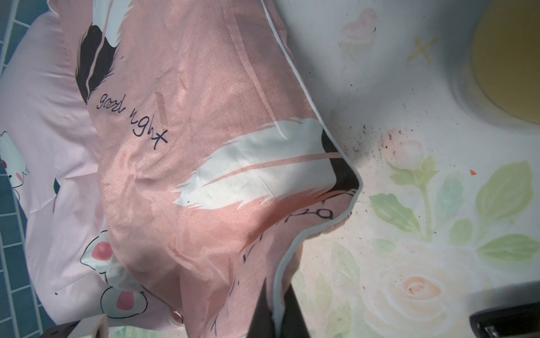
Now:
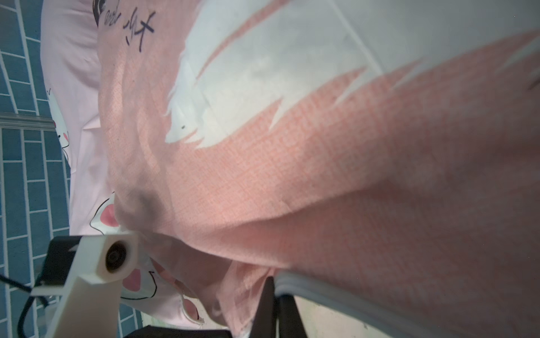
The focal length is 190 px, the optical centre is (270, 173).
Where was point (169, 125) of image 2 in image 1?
[185, 199]
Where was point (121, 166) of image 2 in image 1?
[127, 213]
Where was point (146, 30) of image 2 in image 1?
[164, 143]
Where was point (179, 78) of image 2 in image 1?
[195, 181]
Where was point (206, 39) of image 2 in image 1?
[212, 172]
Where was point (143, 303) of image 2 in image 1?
[135, 319]
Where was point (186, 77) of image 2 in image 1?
[200, 182]
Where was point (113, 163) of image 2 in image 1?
[116, 211]
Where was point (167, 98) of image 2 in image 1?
[185, 186]
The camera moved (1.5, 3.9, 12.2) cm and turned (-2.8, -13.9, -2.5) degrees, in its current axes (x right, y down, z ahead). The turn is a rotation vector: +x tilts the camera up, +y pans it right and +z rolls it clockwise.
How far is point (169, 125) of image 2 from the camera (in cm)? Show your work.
Match in image 1: (185, 199)
Lens distortion: small
With the camera's turn undone = (185, 199) rotated by (2.8, 13.9, 2.5) degrees = (235, 186)
Shift in x = 235 - 169 = 66 px
Pixels from centre = 235 - 270 = -35 px
Depth = (focal length * move right - pixels from centre * move ahead) / shift = (190 * 1.5 - (-35) * 12.2) / 66 = (285 - (-427)) / 66 = 712 / 66 = 10.8 cm
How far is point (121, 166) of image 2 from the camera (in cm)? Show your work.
Match in image 1: (127, 213)
Lens distortion: small
With the camera's turn undone = (127, 213) rotated by (2.8, 13.9, 2.5) degrees = (189, 194)
Shift in x = 189 - 121 = 68 px
Pixels from centre = 189 - 270 = -81 px
Depth = (focal length * move right - pixels from centre * move ahead) / shift = (190 * 1.5 - (-81) * 12.2) / 68 = (285 - (-988.2)) / 68 = 1273.2 / 68 = 18.7 cm
